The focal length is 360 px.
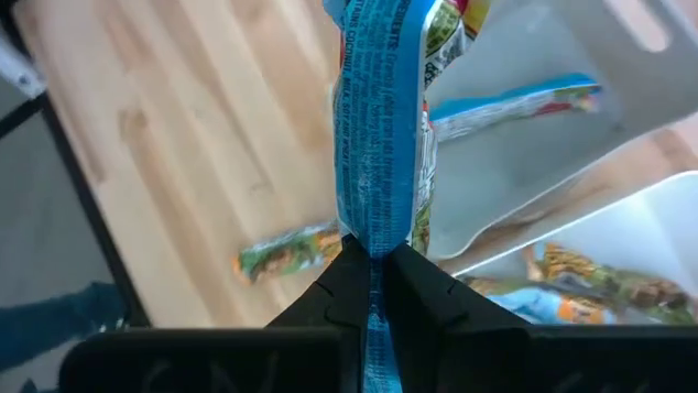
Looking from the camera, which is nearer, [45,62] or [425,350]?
[425,350]

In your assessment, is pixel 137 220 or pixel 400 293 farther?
pixel 137 220

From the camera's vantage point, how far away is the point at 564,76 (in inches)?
10.77

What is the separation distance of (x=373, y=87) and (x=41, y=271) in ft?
6.16

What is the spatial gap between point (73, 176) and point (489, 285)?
435 millimetres

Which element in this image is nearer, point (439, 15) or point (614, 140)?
point (439, 15)

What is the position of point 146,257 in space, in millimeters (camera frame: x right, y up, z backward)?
(-210, -63, -371)

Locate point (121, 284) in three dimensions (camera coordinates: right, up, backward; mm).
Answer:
(-240, -93, -377)

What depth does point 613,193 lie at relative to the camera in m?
0.23

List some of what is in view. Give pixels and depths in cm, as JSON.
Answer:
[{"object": "blue granola bar", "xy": [382, 119], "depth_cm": 8.5}]

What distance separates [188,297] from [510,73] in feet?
1.19

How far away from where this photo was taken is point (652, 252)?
0.886 ft

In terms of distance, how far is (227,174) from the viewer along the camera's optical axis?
0.35 meters

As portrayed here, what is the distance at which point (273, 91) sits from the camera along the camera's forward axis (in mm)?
341

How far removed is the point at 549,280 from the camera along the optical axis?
10.42 inches

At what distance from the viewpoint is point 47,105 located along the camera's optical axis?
39.7cm

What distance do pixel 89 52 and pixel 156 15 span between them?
0.09 m

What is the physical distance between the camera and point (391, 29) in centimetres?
8.1
